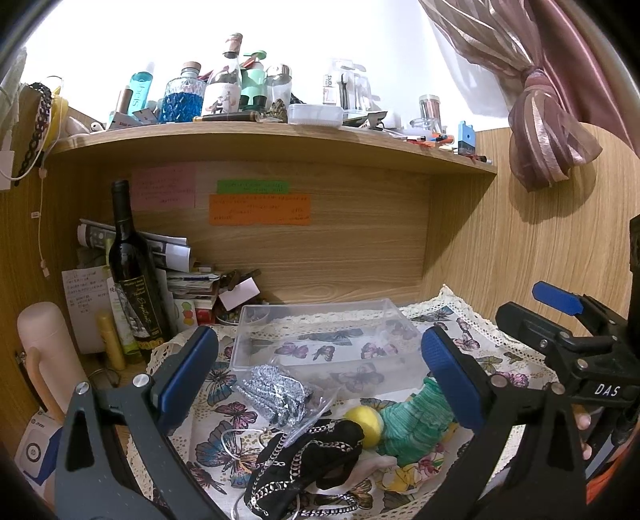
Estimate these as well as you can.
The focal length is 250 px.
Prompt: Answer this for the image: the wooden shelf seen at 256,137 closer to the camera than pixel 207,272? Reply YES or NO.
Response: YES

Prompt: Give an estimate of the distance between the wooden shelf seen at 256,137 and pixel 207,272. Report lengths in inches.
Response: ~9.9 in

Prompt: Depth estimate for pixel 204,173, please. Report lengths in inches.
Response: Approximately 16.6 in.

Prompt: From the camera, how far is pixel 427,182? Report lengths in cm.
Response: Maybe 57.3 cm.

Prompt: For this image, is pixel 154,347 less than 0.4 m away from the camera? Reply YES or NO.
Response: YES

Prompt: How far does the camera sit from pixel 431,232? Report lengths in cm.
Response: Looks like 58.8 cm.

